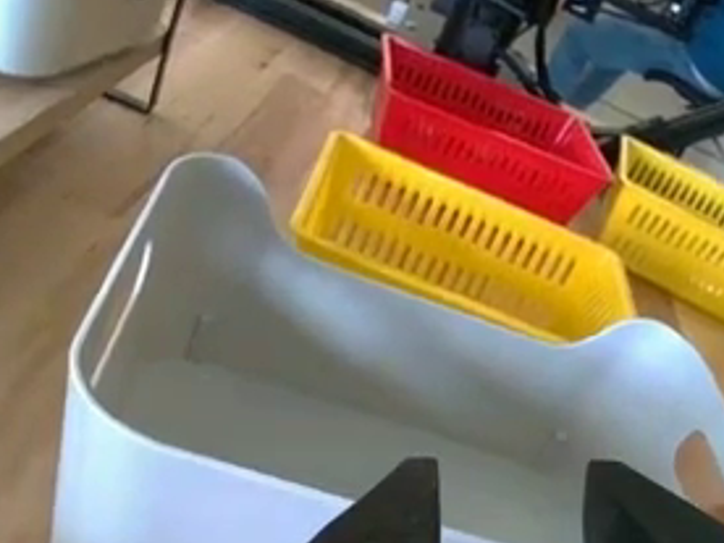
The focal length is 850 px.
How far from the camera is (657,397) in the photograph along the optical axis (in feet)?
0.99

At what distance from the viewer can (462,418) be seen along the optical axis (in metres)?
0.34

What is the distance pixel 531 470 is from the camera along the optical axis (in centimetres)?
34.2

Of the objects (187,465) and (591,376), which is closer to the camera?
(187,465)

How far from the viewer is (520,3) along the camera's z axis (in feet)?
2.09

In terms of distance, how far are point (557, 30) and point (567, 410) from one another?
0.45 m

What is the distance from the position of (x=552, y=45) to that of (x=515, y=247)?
1.050 ft

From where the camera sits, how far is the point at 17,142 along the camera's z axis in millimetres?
335

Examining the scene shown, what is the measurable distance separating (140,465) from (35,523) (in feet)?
0.27

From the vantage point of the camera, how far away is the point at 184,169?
274mm

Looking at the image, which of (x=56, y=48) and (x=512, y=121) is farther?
(x=512, y=121)

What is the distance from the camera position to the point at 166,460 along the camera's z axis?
175mm

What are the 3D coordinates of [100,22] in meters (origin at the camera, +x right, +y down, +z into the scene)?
(-0.110, -0.105, 0.388)

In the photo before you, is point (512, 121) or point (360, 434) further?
point (512, 121)

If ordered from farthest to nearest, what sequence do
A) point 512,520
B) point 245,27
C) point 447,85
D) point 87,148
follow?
point 245,27
point 447,85
point 87,148
point 512,520

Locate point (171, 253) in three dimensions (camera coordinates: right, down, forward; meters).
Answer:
(-0.062, -0.005, 0.294)

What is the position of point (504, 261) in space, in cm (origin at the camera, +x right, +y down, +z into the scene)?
(7.3, -0.5, 42.9)

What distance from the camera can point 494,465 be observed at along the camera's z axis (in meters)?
0.34

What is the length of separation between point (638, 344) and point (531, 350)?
40 millimetres

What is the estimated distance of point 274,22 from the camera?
2.306 ft

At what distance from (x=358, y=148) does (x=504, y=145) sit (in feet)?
0.41

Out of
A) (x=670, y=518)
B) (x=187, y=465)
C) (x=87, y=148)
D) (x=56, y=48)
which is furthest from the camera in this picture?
(x=87, y=148)

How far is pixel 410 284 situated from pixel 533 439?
8.2cm
